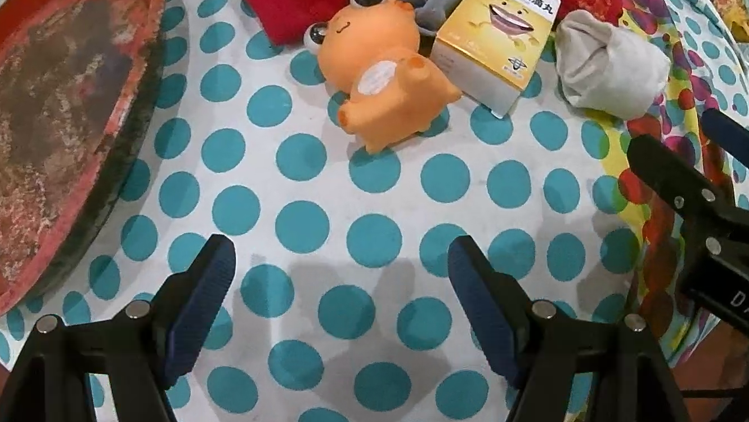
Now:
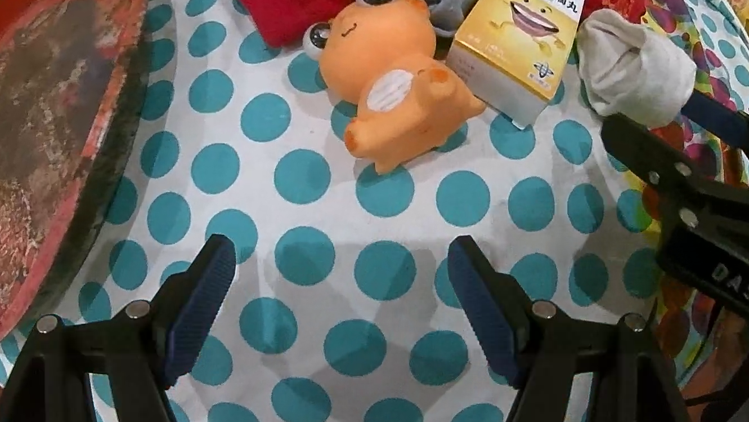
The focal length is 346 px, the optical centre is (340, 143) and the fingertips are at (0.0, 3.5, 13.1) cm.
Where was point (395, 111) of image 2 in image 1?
[381, 94]
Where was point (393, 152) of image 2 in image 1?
[380, 131]
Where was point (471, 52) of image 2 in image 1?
[451, 47]
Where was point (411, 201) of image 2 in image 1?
[397, 179]
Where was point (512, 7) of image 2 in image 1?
[490, 9]
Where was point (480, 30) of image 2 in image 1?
[460, 29]
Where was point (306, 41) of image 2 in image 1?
[307, 39]
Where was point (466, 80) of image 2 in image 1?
[446, 73]
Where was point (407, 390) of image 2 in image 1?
[397, 362]
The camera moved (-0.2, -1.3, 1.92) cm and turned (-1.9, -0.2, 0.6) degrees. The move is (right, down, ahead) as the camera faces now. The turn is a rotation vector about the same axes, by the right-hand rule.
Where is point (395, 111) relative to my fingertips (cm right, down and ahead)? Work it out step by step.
Same point in image 1: (381, 94)
Lens distortion: small
Corrected for the turn = (381, 94) rotated by (1.9, 0.2, -0.6) degrees = (382, 82)
Shift in y = 82 - 111 = -29 px
Pixels from centre = 82 - 143 = -61 px
Depth = (focal length * move down - pixels from centre * move ahead) / shift = (346 * (-1.3) - (-61) * 1.92) / (-29) = (-449.8 - (-117.12)) / (-29) = -332.68 / (-29) = 11.5 cm
Right of the camera = (x - centre x) * depth / focal length = (395 - 340) * 11.5 / 346 = 1.8 cm
Down from the camera = (y - centre y) * depth / focal length = (111 - 143) * 11.5 / 346 = -1.1 cm
Offset = (right, down, depth) - fingertips = (1.8, -1.1, 11.5) - (0.0, 3.5, 13.1) = (1.8, -4.6, -1.6) cm
Between the fingers? no
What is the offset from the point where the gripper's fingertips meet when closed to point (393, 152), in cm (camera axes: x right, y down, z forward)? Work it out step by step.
Same point in image 1: (380, 131)
Lens distortion: small
Corrected for the turn = (380, 131) rotated by (1.9, 0.2, -0.6) degrees = (381, 119)
Shift in y = 119 - 152 = -33 px
Pixels from centre = 119 - 143 = -24 px
Depth = (focal length * move down - pixels from centre * move ahead) / shift = (346 * (-1.3) - (-24) * 1.92) / (-33) = (-449.8 - (-46.08)) / (-33) = -403.72 / (-33) = 12.2 cm
Right of the camera = (x - centre x) * depth / focal length = (393 - 340) * 12.2 / 346 = 1.9 cm
Down from the camera = (y - centre y) * depth / focal length = (152 - 143) * 12.2 / 346 = 0.3 cm
Offset = (right, down, depth) - fingertips = (1.9, 0.3, 12.2) - (0.0, 3.5, 13.1) = (1.9, -3.2, -0.9) cm
Between the fingers? no
